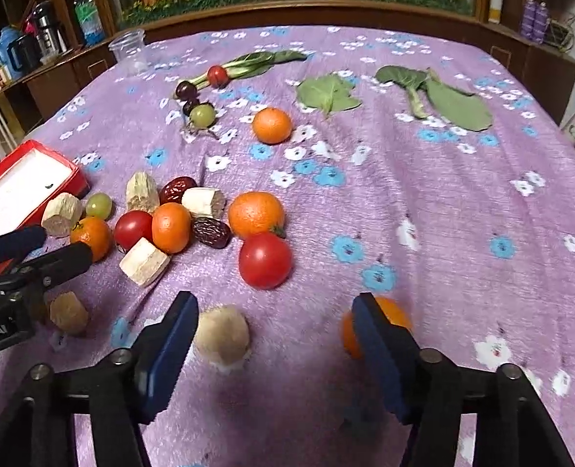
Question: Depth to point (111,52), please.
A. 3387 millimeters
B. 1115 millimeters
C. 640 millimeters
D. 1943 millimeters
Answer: B.

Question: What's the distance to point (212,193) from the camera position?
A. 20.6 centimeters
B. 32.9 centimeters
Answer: A.

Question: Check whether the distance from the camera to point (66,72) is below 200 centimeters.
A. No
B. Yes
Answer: B.

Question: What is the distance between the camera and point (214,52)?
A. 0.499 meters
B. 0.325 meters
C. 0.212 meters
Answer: A.

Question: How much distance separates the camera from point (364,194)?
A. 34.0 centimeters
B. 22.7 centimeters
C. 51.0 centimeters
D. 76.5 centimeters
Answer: B.

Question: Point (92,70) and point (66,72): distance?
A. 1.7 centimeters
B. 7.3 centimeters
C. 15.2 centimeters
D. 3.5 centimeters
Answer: C.

